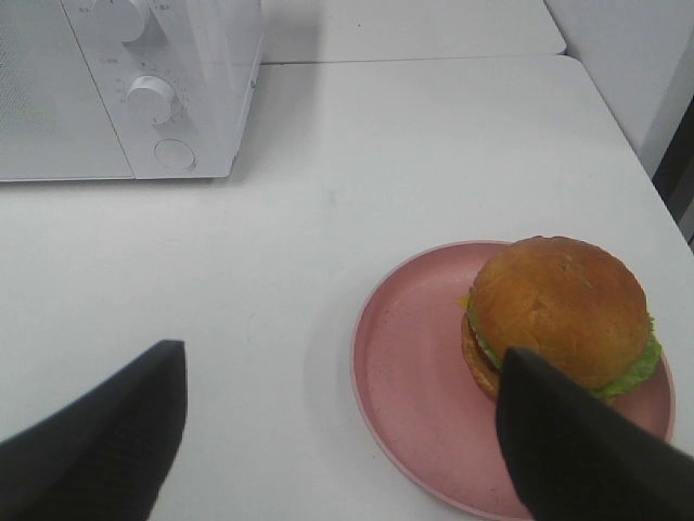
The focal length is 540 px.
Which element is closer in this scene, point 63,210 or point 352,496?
point 352,496

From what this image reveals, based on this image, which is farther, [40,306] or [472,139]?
[472,139]

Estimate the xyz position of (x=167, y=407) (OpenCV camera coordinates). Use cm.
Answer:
(-3.4, 3.2, 10.5)

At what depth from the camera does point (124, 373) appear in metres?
0.097

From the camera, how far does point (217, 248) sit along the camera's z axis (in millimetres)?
477

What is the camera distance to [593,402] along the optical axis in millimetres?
96

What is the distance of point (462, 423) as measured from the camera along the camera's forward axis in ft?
1.157

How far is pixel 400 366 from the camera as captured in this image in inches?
15.03

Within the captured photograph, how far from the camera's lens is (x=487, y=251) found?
1.399ft

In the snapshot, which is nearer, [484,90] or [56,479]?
[56,479]

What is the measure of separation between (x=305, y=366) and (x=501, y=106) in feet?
1.246

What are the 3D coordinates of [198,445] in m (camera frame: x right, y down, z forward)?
(-0.097, 0.133, 0.356)

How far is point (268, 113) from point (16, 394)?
37.2cm

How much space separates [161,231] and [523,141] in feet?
1.213

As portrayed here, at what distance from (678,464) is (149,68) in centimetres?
45.1

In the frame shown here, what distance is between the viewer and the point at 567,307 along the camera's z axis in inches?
11.47

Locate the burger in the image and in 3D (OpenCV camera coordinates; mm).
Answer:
(558,315), at (113, 39, 292)

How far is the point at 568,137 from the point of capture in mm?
564
